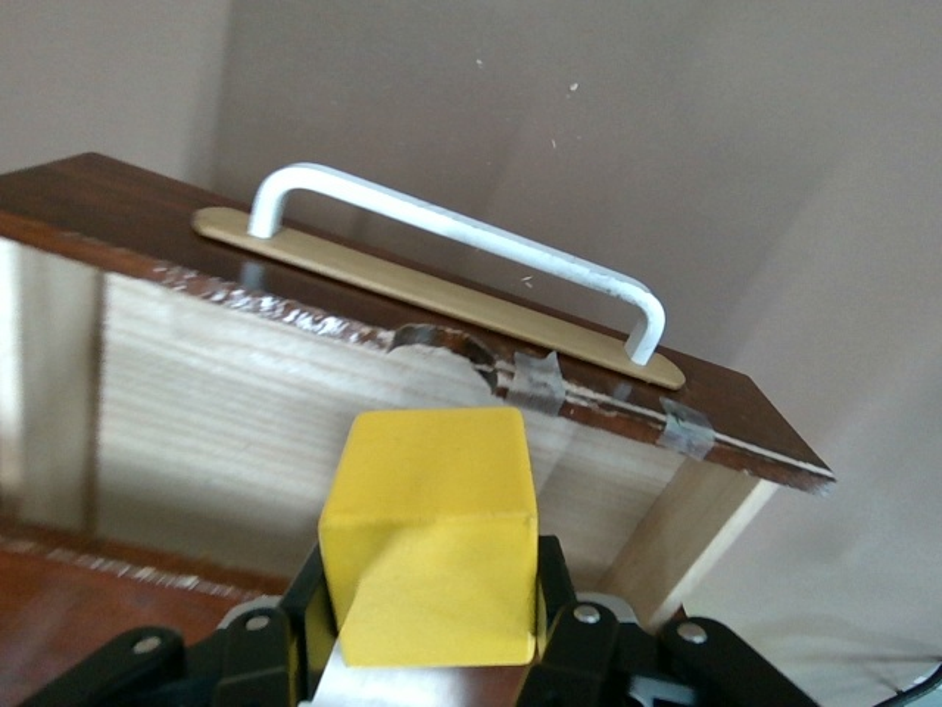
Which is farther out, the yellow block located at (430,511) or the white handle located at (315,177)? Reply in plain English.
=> The white handle is further away.
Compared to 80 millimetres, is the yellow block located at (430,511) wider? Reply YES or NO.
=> NO
